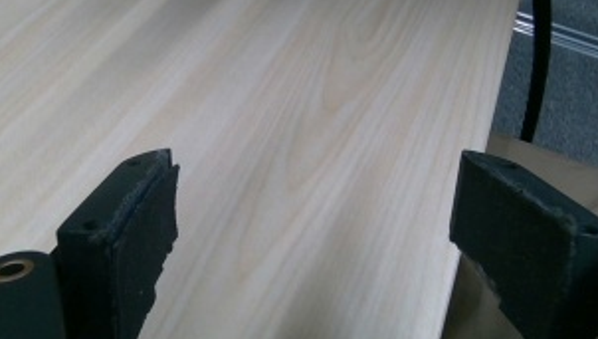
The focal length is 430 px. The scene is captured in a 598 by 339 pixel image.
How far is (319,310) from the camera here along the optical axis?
149mm

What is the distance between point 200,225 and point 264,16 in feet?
0.395

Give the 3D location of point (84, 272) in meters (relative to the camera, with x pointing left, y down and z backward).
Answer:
(0.034, 0.016, -0.067)

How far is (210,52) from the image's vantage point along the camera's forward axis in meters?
0.207

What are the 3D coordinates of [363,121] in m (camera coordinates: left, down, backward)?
(-0.028, -0.021, -0.192)

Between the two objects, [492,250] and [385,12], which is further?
[385,12]

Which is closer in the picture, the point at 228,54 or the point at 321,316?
the point at 321,316

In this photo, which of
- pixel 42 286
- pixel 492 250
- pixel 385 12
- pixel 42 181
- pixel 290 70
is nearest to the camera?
pixel 42 286

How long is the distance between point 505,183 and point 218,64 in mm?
151

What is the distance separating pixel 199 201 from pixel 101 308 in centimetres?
9.8

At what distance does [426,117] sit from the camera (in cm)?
19.7

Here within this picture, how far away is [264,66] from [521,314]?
0.156 meters

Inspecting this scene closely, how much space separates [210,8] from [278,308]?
0.516 feet

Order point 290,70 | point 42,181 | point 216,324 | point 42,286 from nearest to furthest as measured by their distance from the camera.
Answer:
point 42,286 < point 216,324 < point 42,181 < point 290,70

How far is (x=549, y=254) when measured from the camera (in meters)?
0.074

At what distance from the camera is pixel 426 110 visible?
0.653 ft

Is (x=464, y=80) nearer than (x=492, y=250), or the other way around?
(x=492, y=250)

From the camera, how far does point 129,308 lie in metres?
0.073

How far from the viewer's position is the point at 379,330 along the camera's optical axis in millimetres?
147

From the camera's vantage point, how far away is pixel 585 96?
42.63 inches

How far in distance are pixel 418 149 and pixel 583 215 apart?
0.114 metres

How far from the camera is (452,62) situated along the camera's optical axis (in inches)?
8.51

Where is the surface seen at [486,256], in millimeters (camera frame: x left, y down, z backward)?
(-38, 18, -91)
